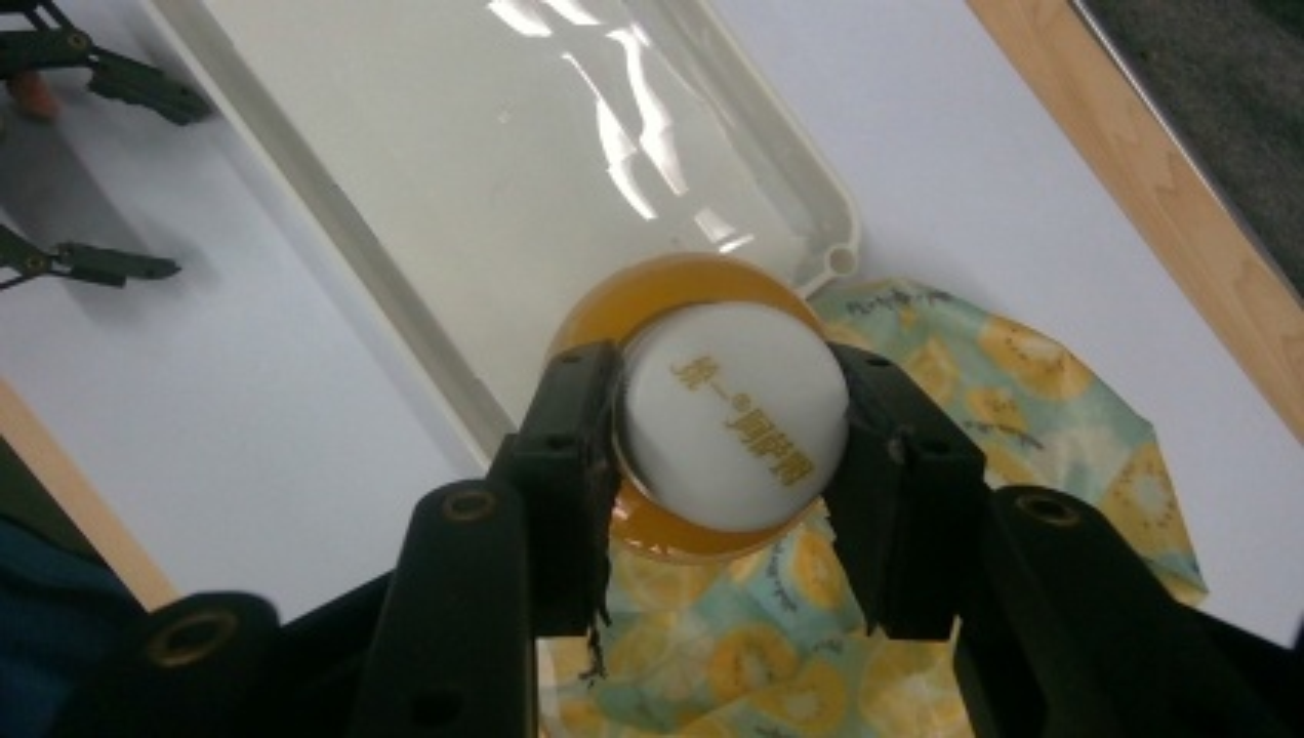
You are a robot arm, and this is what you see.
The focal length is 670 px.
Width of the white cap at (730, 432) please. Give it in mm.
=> 32 mm.
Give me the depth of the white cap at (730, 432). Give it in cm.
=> 9.3 cm.
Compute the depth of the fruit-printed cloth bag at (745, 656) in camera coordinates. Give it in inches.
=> 12.5 in.
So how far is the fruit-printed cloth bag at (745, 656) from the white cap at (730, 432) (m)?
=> 0.261 m.
